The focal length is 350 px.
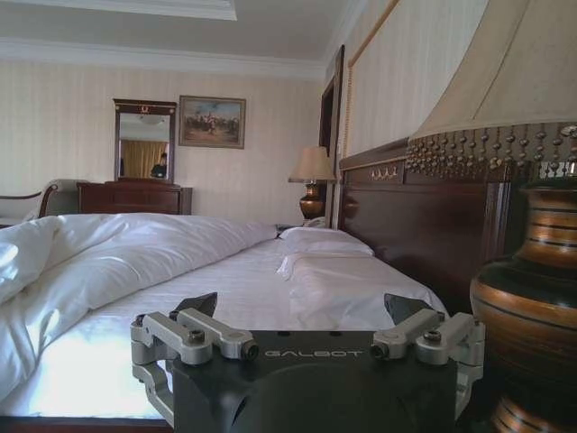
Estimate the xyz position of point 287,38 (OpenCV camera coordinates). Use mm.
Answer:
(29, -1875, 3639)

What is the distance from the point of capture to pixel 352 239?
1959mm

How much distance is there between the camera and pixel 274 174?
4.359m

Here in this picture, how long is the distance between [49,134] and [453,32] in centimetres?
452.6

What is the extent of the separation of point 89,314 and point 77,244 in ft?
0.970

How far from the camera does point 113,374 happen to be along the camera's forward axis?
83.0cm

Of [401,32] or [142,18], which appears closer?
[401,32]

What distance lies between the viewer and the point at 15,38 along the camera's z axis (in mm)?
3987

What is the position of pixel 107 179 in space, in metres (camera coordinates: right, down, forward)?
(-2.142, -0.488, 4.264)

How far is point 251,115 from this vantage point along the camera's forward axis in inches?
168.54

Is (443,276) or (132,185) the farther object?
(132,185)

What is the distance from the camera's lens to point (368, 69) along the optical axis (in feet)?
7.562

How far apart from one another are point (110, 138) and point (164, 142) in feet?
2.151

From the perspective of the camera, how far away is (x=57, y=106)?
13.654 feet

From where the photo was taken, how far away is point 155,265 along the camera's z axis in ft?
4.116

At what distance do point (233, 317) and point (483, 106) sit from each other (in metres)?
0.831

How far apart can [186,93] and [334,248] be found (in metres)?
3.253

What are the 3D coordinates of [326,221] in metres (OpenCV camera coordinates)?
(0.348, 0.018, 2.898)

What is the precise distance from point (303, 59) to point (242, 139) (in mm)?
1190

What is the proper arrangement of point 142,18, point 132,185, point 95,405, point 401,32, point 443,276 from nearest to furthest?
point 95,405 → point 443,276 → point 401,32 → point 142,18 → point 132,185

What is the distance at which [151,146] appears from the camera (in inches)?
166.36

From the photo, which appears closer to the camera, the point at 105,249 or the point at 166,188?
the point at 105,249

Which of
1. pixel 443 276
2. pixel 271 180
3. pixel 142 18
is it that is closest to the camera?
pixel 443 276
